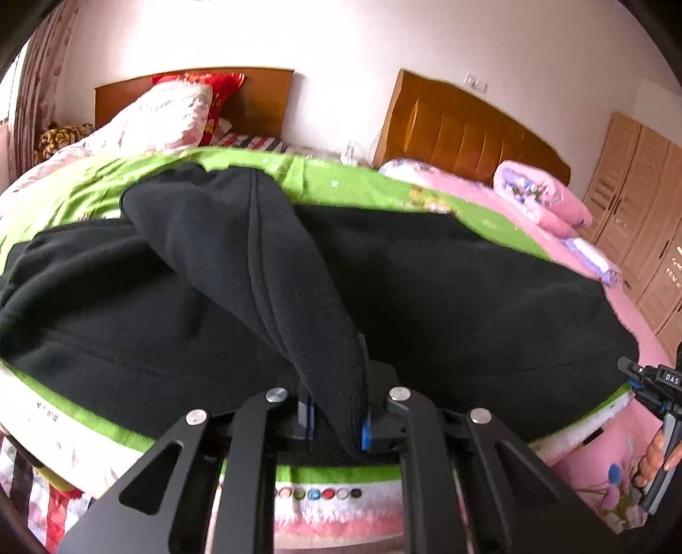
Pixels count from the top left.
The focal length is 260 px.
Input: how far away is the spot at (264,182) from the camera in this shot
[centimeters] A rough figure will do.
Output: 24
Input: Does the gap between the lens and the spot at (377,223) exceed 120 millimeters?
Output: Yes
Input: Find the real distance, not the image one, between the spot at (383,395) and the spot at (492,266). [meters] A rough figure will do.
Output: 0.25
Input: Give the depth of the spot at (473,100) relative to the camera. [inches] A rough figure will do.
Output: 48
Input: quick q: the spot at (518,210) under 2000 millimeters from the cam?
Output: Yes
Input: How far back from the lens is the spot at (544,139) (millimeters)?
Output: 1400
